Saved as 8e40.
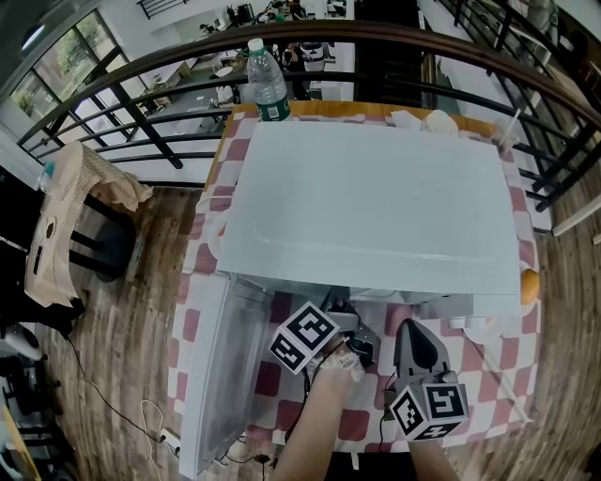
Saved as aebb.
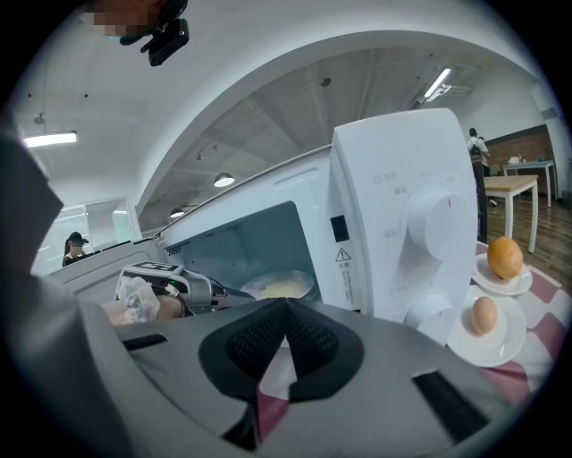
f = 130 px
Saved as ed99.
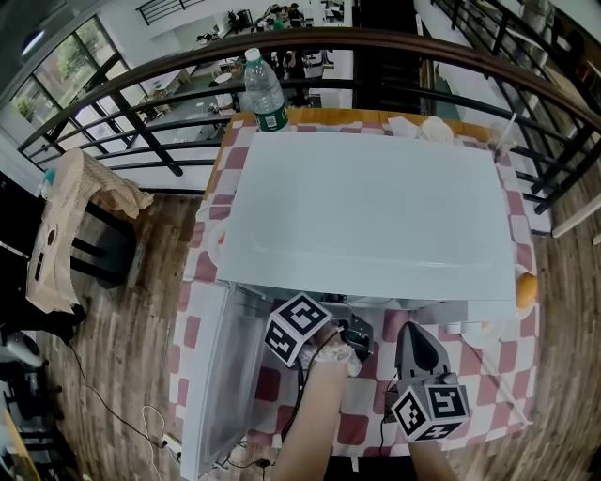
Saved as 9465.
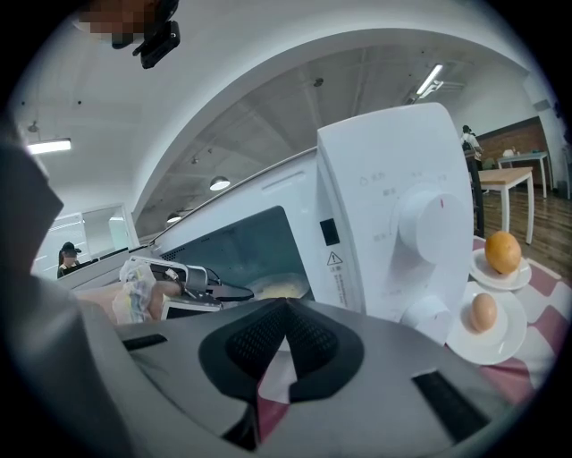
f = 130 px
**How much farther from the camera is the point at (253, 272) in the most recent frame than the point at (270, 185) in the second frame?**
33.2 centimetres

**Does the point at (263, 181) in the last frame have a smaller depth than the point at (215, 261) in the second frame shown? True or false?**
true

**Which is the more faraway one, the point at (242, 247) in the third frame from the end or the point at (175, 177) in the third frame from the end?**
the point at (175, 177) in the third frame from the end

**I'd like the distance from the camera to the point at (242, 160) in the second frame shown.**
about 418.1 centimetres

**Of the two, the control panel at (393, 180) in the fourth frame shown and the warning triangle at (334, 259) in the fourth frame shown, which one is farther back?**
the warning triangle

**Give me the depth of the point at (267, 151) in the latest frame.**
about 425.2 centimetres

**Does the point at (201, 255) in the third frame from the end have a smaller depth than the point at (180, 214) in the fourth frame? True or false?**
true

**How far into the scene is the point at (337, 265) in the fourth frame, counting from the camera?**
about 11.1 centimetres

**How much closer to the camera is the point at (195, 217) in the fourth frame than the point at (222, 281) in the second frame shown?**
20.5 centimetres

